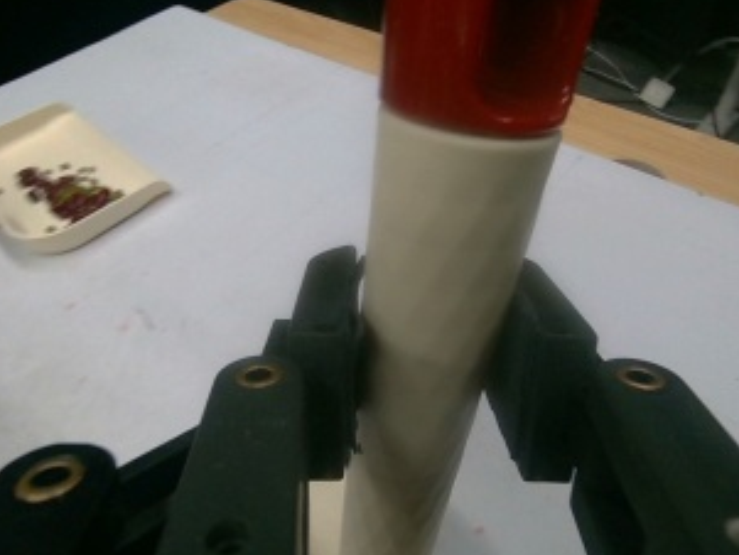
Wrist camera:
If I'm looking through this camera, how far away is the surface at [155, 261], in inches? Roughly 13.7 in.
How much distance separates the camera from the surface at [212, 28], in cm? I'd say 57.6 cm.
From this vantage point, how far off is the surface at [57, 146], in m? Maybe 0.451 m.
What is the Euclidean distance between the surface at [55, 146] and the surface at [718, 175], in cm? 52.3 cm or so.
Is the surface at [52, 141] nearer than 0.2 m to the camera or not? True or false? false
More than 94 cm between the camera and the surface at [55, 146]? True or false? false
